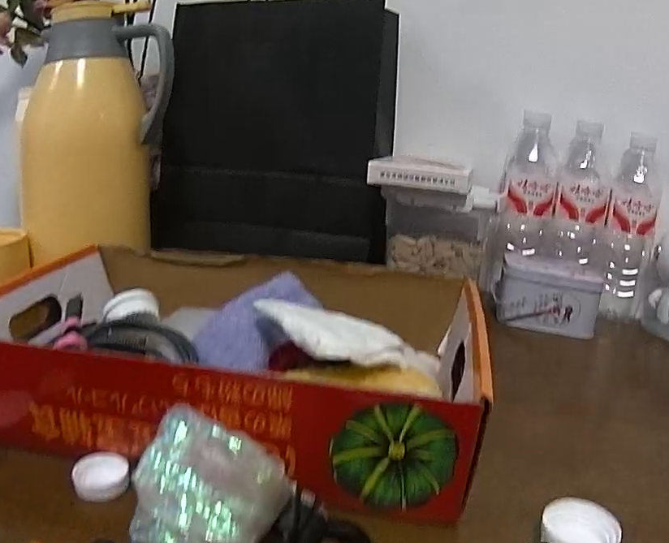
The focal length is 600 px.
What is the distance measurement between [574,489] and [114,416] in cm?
26.1

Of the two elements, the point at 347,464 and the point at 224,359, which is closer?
the point at 347,464

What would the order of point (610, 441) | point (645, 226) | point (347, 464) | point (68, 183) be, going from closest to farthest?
point (347, 464), point (610, 441), point (68, 183), point (645, 226)

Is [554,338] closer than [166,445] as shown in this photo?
No

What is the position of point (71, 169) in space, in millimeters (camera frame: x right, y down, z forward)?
(-253, -110, 549)

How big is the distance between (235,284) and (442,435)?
28.5 centimetres

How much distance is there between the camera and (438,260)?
2.012ft

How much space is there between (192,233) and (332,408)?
47.2 centimetres

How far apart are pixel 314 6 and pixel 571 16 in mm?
299

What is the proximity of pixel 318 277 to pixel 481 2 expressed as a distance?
0.423m

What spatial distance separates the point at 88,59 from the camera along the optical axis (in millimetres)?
549

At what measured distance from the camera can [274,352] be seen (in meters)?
0.353

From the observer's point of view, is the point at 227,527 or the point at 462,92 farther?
the point at 462,92

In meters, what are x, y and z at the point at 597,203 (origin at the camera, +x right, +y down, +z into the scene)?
(0.293, -0.088, 0.636)

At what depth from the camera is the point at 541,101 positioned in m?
0.675

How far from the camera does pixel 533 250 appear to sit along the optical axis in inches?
26.11

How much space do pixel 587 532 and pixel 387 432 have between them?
0.109m

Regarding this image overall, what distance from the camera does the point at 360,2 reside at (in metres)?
0.587

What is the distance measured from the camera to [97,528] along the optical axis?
0.820ft

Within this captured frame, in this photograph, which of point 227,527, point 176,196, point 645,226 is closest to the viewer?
point 227,527

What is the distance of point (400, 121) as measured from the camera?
0.722 meters

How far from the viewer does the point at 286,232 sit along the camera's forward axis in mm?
663

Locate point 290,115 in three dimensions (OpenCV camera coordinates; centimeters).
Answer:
(-4.7, -17.1, 64.1)
